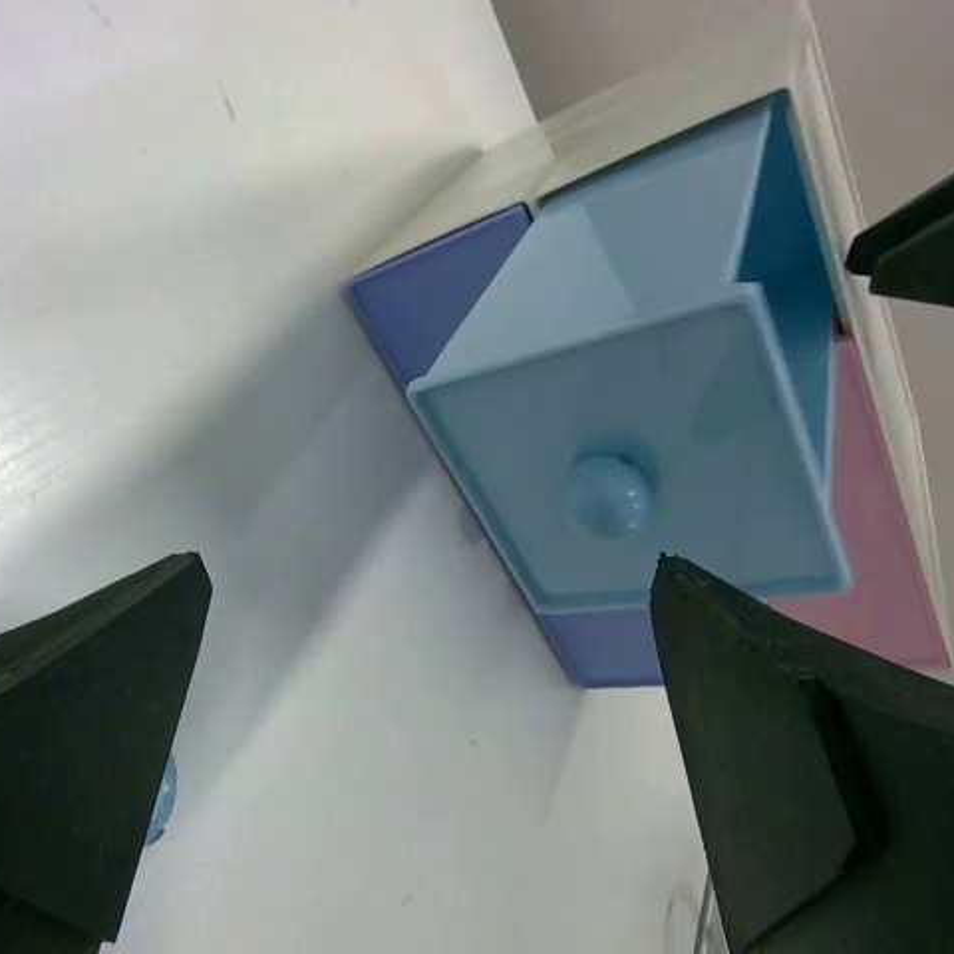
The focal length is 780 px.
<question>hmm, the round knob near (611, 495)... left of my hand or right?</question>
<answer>Right</answer>
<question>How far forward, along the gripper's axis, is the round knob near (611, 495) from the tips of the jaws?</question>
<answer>2.0 cm</answer>
